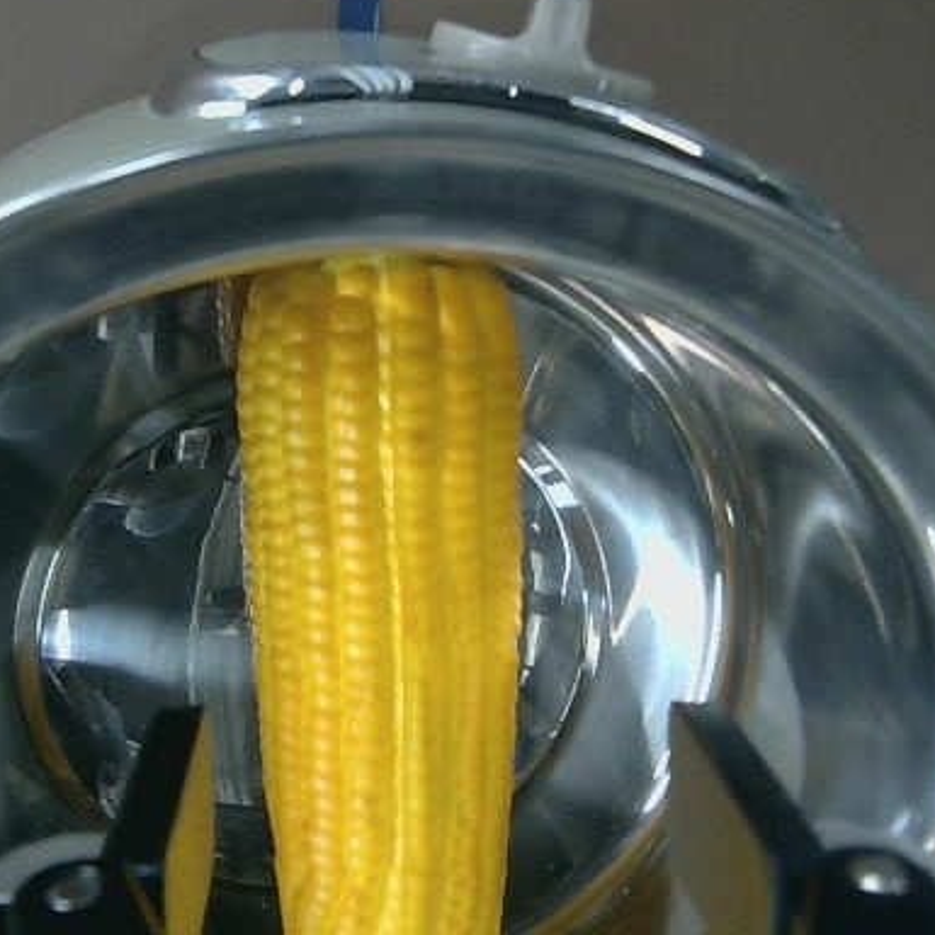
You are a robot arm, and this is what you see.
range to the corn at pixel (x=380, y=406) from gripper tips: 6.0 cm
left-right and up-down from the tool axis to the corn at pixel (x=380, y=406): 0.7 cm to the left / 4.5 cm up
